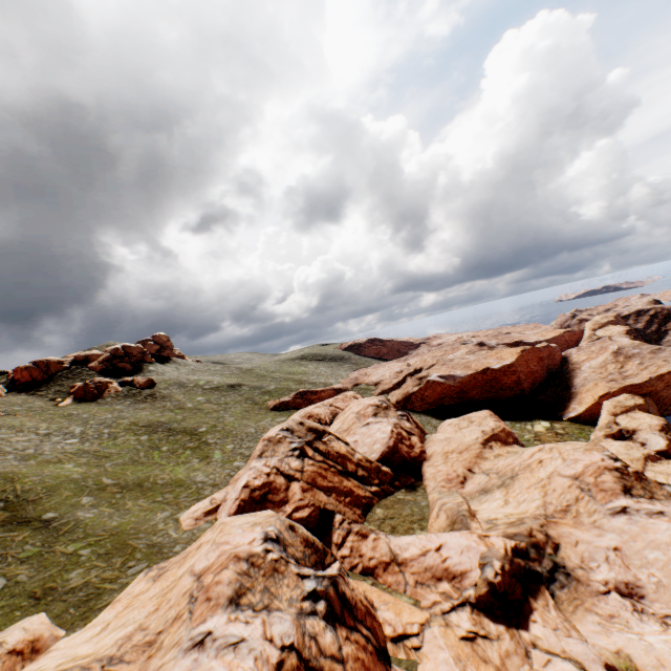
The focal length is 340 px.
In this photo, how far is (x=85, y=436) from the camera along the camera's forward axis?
43625 mm

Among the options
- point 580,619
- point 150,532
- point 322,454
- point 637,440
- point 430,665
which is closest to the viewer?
point 430,665

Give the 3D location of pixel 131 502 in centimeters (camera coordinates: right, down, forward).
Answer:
(-1829, 1500, 3009)

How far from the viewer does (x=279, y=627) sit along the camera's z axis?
14.1m

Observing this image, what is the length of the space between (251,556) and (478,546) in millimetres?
15786

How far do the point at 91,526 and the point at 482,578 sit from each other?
29022 millimetres

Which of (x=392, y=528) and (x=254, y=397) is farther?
(x=254, y=397)

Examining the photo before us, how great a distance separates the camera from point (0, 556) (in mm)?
22922

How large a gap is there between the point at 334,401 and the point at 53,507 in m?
37.3

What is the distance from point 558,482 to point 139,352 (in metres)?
73.8

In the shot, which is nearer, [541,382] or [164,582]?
[164,582]

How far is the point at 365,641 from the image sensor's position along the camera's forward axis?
645 inches

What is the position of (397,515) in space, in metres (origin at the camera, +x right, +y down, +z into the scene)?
(5.55, 15.99, 29.83)

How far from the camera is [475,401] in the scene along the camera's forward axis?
62156mm

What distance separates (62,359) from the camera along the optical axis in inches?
2589

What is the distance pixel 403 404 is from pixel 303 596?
4608 centimetres

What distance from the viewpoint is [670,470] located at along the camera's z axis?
33.4 meters

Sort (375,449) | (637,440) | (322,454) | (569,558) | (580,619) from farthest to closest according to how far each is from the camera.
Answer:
(637,440) > (375,449) > (322,454) > (569,558) > (580,619)

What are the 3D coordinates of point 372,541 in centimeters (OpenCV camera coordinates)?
(279, 1543, 2512)

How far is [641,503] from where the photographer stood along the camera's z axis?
921 inches

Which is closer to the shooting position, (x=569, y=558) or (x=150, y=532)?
(x=569, y=558)

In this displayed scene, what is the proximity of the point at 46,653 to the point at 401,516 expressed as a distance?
78.9 ft

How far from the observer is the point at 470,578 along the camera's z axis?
21.4 m
